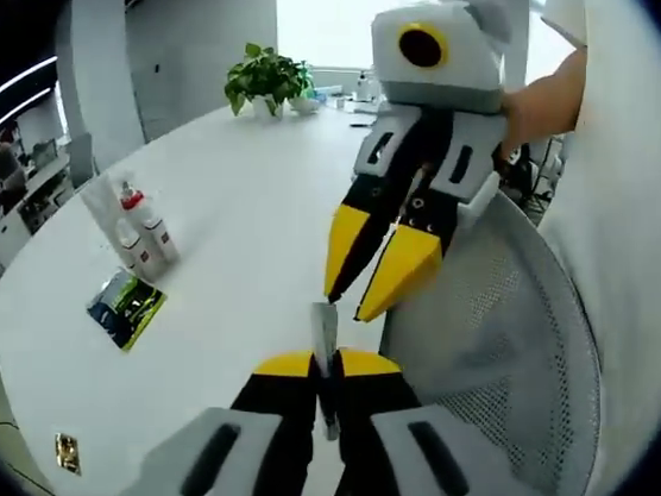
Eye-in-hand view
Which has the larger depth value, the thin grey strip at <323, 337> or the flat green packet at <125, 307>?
The flat green packet.
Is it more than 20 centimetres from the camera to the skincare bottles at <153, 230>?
Yes.
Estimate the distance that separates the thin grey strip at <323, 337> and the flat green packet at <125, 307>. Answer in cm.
37.2 centimetres.
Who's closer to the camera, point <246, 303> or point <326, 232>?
Point <246, 303>.
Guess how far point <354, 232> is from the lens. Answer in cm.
12.2 centimetres.
